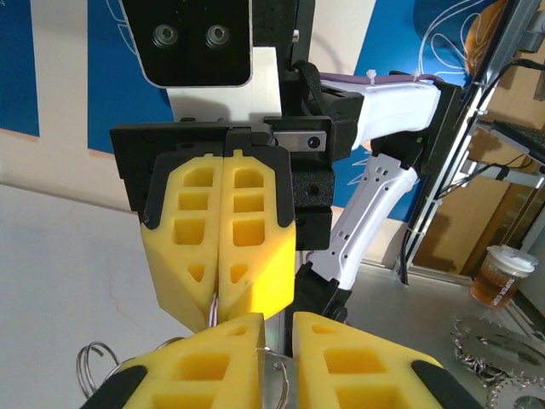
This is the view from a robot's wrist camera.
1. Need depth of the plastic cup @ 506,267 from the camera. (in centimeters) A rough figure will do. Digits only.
73
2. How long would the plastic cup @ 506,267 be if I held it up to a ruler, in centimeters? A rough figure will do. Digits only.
14
